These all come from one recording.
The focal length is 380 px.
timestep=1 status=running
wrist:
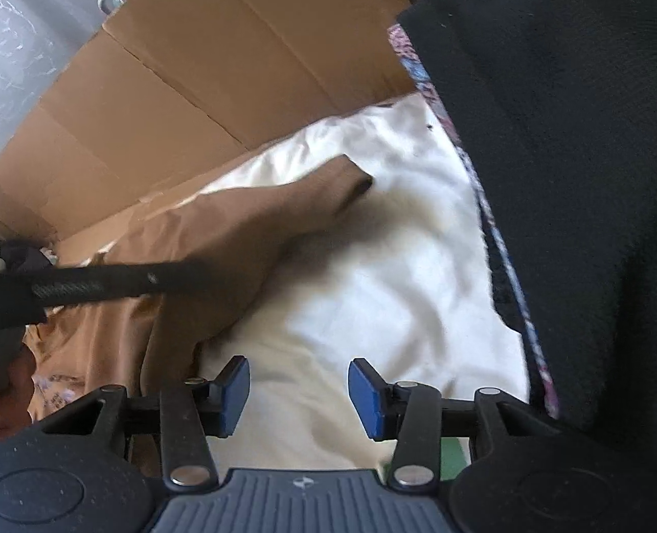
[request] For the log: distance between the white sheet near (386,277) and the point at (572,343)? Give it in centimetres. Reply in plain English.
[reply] The white sheet near (386,277) and the point at (572,343) sit about 12.4 centimeters from each other.
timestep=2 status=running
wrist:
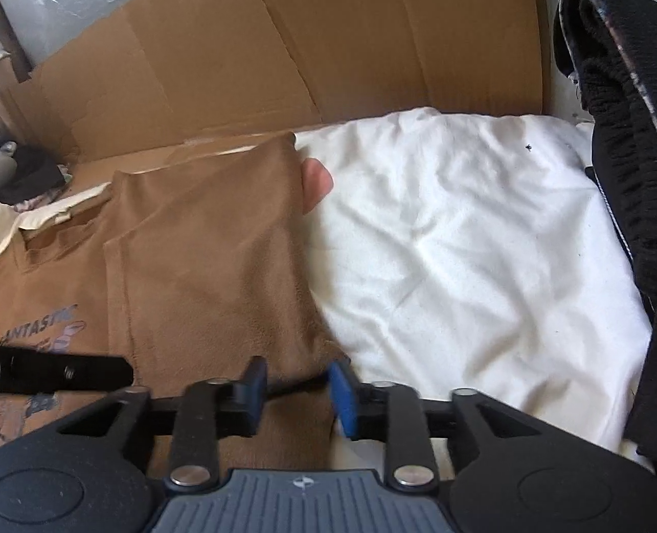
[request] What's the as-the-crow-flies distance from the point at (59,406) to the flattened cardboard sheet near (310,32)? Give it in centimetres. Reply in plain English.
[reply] The point at (59,406) and the flattened cardboard sheet near (310,32) sit about 35.9 centimeters from each other.
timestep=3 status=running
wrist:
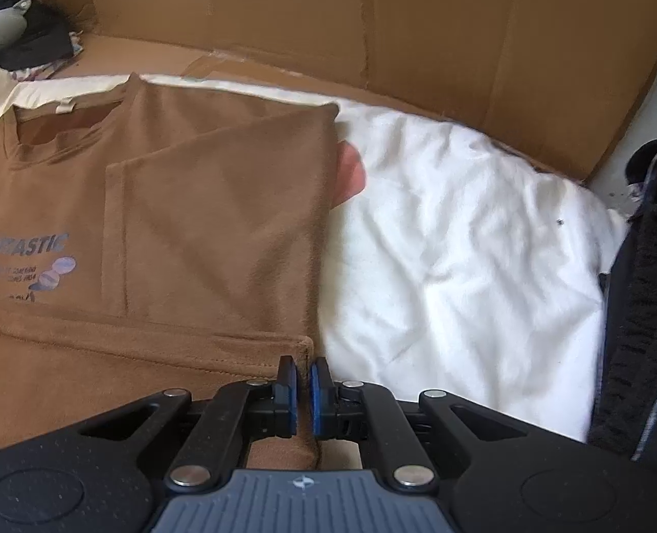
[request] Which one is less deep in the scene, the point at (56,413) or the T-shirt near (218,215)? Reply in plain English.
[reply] Between the point at (56,413) and the T-shirt near (218,215), the lens is nearest to the point at (56,413).
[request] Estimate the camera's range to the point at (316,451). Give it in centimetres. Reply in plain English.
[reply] From where the picture was taken, the point at (316,451) is about 14.7 centimeters away.
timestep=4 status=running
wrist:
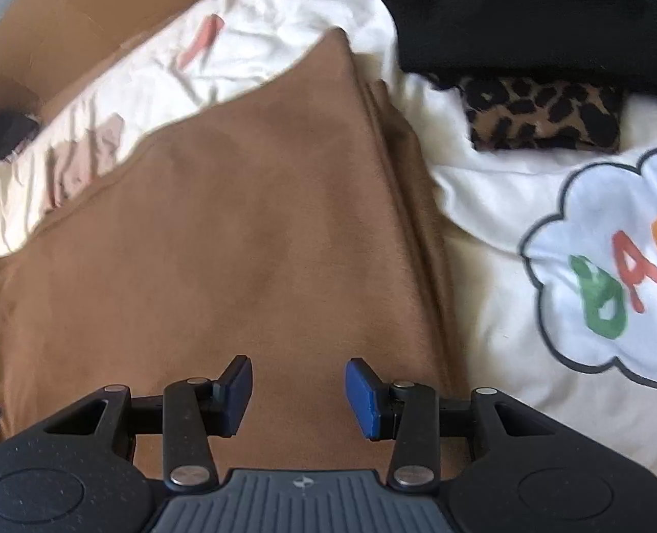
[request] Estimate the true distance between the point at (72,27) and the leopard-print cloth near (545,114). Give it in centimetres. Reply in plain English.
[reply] The vector from the point at (72,27) to the leopard-print cloth near (545,114) has a length of 68.8 centimeters.
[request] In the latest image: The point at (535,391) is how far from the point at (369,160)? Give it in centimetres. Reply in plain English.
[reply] The direct distance between the point at (369,160) and the point at (535,391) works out to 14.5 centimeters.
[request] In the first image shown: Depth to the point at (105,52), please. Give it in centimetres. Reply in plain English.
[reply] Relative to the camera, the point at (105,52) sits at a depth of 28.7 centimeters.
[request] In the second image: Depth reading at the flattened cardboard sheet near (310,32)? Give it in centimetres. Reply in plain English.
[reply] The flattened cardboard sheet near (310,32) is at a depth of 30.0 centimeters.
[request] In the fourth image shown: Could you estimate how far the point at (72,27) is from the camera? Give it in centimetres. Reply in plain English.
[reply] The depth of the point at (72,27) is 44.1 centimeters.
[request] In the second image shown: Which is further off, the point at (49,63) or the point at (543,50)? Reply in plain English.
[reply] Out of the point at (49,63) and the point at (543,50), the one further from the camera is the point at (49,63).
